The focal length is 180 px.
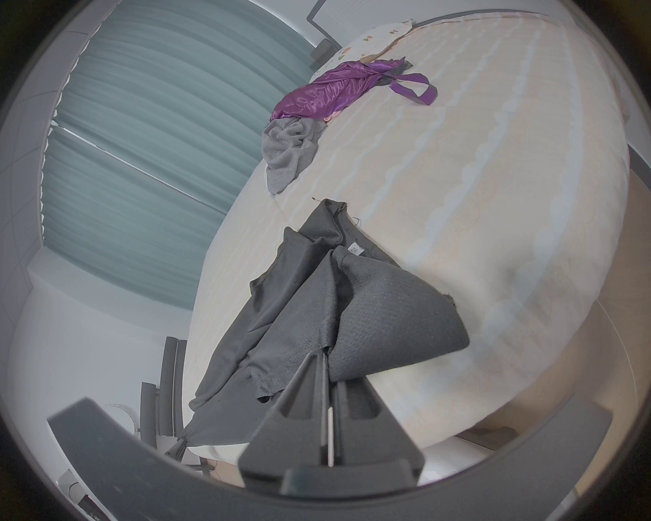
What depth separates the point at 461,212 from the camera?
0.112 meters

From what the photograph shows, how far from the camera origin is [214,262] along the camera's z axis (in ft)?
2.638

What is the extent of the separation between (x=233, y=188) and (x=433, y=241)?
5.848ft

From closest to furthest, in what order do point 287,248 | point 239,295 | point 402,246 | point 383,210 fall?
1. point 402,246
2. point 383,210
3. point 287,248
4. point 239,295

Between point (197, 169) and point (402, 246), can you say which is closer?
point (402, 246)

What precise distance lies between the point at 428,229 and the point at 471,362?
0.333ft

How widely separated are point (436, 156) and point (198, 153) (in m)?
1.795

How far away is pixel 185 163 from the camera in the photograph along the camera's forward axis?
1176 millimetres

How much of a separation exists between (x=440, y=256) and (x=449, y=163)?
0.095 metres

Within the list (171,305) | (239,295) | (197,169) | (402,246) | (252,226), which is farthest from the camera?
(171,305)

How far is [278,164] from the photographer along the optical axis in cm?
38.4

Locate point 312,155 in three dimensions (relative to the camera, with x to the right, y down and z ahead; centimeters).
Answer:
(-2.8, -23.8, 36.4)

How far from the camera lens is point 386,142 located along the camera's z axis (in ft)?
0.677

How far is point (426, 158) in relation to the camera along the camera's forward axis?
5.99 inches

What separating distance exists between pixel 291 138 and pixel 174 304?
2897 millimetres

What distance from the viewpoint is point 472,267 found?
9.6 cm

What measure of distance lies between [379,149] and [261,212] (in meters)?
0.362

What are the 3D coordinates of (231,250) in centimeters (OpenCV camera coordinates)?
(-32.6, -3.3, 57.0)

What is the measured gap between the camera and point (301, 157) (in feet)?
1.151

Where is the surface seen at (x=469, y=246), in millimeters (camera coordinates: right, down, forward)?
(101, -9, 101)

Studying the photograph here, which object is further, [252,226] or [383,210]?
[252,226]

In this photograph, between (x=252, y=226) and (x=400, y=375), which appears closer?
(x=400, y=375)

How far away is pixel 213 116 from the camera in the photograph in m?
1.038
